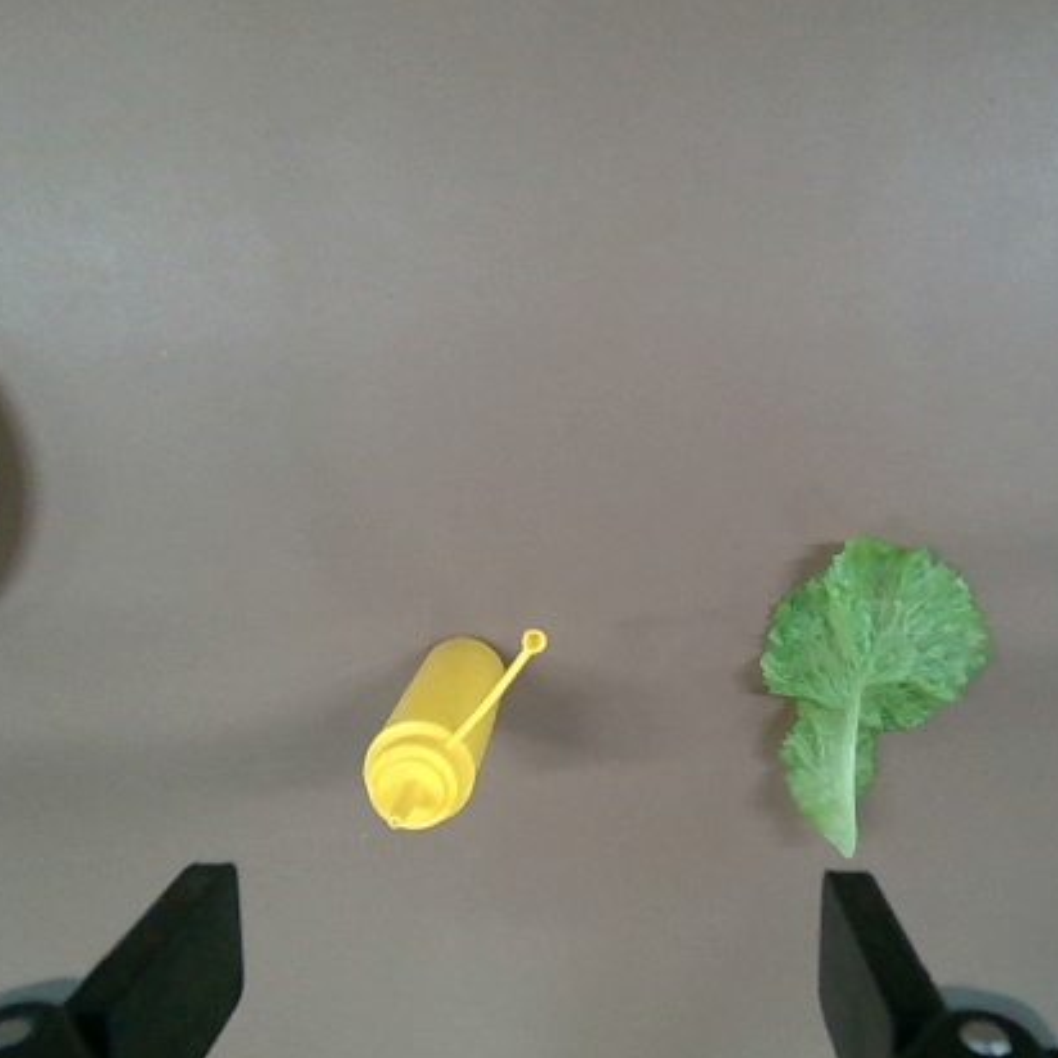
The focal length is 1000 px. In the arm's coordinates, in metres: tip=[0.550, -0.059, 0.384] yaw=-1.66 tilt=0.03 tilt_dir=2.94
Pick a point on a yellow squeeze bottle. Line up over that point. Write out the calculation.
Yellow squeeze bottle: at (424, 758)
Where the gripper would land: (580, 538)
Offset right in the picture ≈ -0.063 m
Offset up in the picture ≈ -0.069 m
Picture right, in the arm's axes = (cos(yaw), sin(yaw)) = (cos(-1.66), sin(-1.66)) = (-0.089, -0.996)
Picture up, in the arm's axes = (-sin(yaw), cos(yaw)) = (0.996, -0.089)
Move = offset right × picture right + offset up × picture up = -0.063 × (-0.089, -0.996) + (-0.069) × (0.996, -0.089) = (-0.063, 0.069) m
New position = tip + move = (0.550, -0.059) + (-0.063, 0.069) = (0.487, 0.010) m
Length of the move = √((-0.063)² + 0.069²) = 0.093 m
Lined up before the move (within 0.02 m)? 0.093 ≥ 0.02, so no
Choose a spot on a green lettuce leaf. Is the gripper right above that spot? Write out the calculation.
Green lettuce leaf: at (874, 643)
Where the gripper would land: (580, 538)
Offset right in the picture ≈ 0.159 m
Offset up in the picture ≈ -0.056 m
Picture right, in the arm's axes = (cos(yaw), sin(yaw)) = (cos(-1.66), sin(-1.66)) = (-0.089, -0.996)
Picture up, in the arm's axes = (-sin(yaw), cos(yaw)) = (0.996, -0.089)
Move = offset right × picture right + offset up × picture up = 0.159 × (-0.089, -0.996) + (-0.056) × (0.996, -0.089) = (-0.070, -0.153) m
New position = tip + move = (0.550, -0.059) + (-0.070, -0.153) = (0.480, -0.212) m
Length of the move = √((-0.070)² + (-0.153)²) = 0.168 m
Lined up (within 0.02 m)? 0.168 ≥ 0.02, so no
